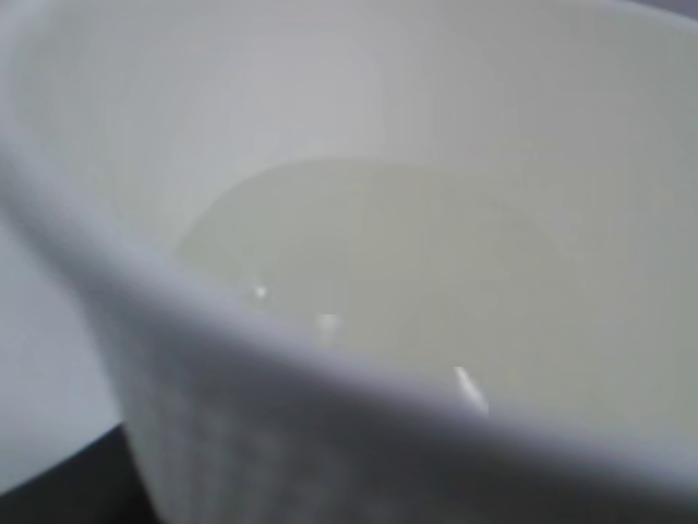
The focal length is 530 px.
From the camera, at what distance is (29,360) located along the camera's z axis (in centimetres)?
23.6

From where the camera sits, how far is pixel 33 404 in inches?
8.67

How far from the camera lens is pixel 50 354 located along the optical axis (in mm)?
240

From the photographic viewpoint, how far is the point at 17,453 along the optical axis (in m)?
0.203

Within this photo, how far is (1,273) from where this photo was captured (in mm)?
270

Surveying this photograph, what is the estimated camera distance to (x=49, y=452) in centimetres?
20.5

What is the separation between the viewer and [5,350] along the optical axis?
238 mm
